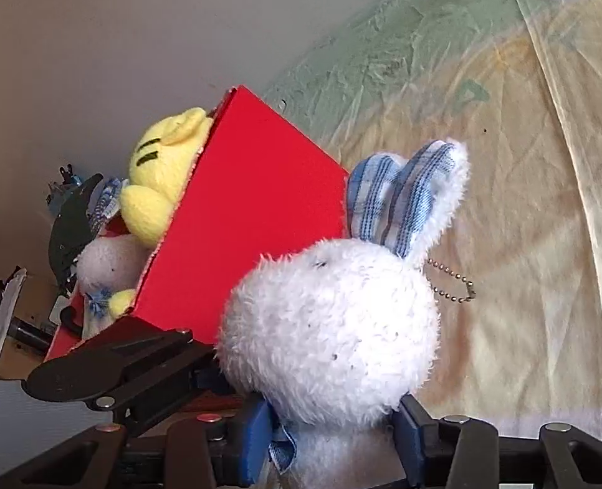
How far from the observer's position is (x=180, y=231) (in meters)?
0.26

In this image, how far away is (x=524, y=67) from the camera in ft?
0.97

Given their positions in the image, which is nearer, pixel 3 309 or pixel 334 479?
pixel 334 479

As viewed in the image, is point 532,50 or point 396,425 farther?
point 532,50

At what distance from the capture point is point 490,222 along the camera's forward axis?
0.816 ft

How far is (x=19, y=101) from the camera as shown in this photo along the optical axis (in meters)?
0.97

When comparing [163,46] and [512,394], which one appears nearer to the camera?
[512,394]

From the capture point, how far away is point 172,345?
19.9 cm

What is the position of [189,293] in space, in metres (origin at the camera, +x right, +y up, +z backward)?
(-0.062, -0.027, -0.253)

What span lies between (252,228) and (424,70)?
0.785 feet

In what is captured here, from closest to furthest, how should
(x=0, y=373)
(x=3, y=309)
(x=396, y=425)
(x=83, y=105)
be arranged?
1. (x=396, y=425)
2. (x=83, y=105)
3. (x=0, y=373)
4. (x=3, y=309)

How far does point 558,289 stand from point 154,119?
925 mm

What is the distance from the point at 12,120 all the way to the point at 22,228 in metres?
0.63

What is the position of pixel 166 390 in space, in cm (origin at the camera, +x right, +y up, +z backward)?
(-5.3, -5.6, -17.0)

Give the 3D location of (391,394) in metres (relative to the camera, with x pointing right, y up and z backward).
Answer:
(0.024, -0.040, -0.118)

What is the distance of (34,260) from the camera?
1759 millimetres

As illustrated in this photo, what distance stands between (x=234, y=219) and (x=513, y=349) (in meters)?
0.18

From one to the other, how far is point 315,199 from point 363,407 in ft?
0.80

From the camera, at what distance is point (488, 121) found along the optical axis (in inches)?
11.63

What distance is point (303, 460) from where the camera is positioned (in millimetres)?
127

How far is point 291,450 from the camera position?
129 mm

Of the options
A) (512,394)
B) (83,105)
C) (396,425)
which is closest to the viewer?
(396,425)

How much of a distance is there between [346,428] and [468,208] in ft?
0.61
